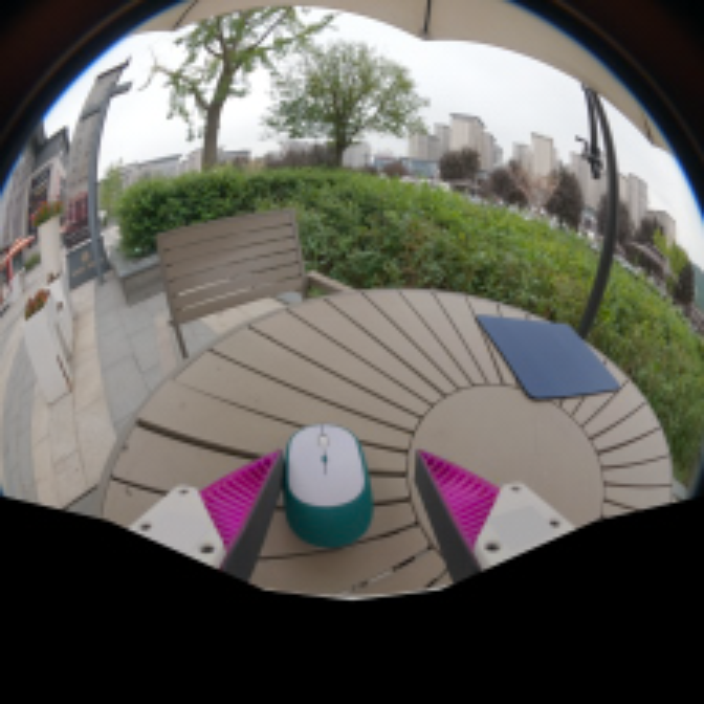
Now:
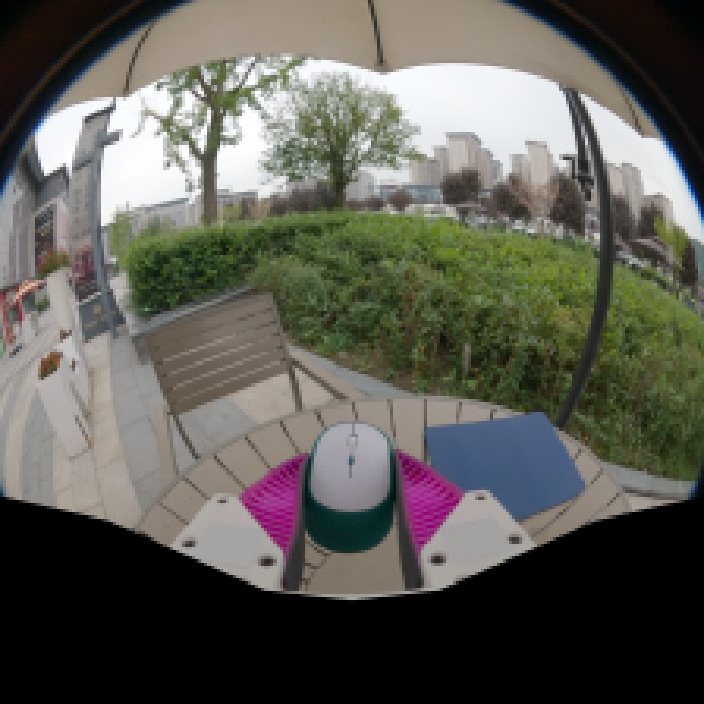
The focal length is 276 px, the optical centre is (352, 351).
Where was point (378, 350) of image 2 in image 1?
hidden
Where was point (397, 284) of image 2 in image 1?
[401, 234]
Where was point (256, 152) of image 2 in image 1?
[260, 108]
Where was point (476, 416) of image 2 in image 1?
[515, 315]
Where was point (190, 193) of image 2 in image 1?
[188, 144]
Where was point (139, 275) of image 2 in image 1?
[135, 215]
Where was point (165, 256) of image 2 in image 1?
[162, 196]
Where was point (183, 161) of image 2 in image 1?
[187, 112]
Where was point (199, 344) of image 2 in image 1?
[213, 250]
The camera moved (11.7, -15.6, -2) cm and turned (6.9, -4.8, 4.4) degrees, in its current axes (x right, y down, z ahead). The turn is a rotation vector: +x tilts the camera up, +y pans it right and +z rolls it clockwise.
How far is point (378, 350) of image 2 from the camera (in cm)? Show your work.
In image 1: hidden, so can't triangulate
Depth: about 202.4 cm
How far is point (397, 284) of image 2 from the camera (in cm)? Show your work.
In image 1: (401, 234)
Lens distortion: too large to triangulate
Depth: about 187.1 cm
